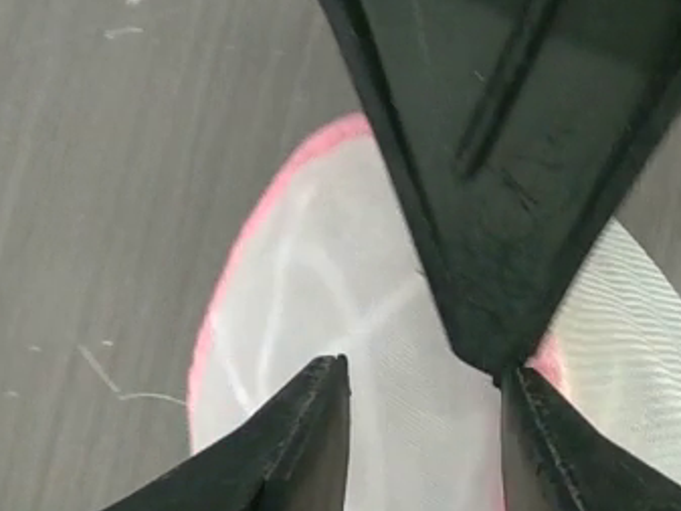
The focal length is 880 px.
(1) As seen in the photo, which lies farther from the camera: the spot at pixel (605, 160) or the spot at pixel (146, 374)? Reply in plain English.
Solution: Farther: the spot at pixel (146, 374)
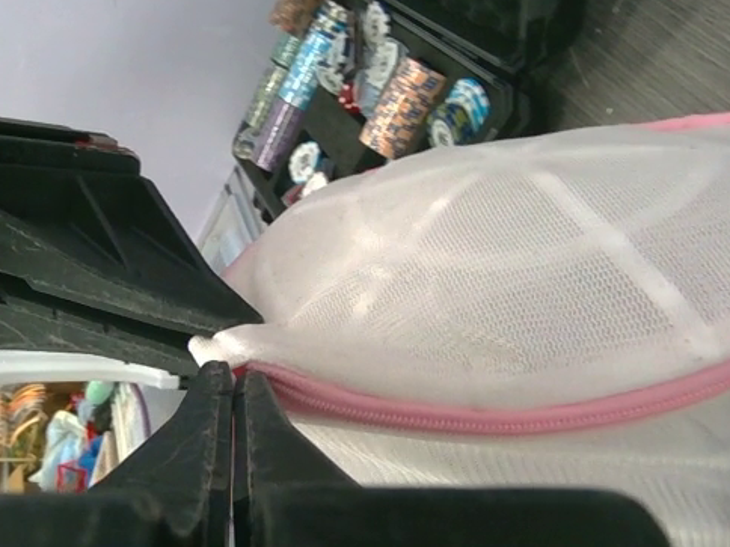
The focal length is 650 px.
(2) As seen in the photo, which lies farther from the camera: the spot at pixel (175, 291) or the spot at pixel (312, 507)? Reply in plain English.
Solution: Farther: the spot at pixel (175, 291)
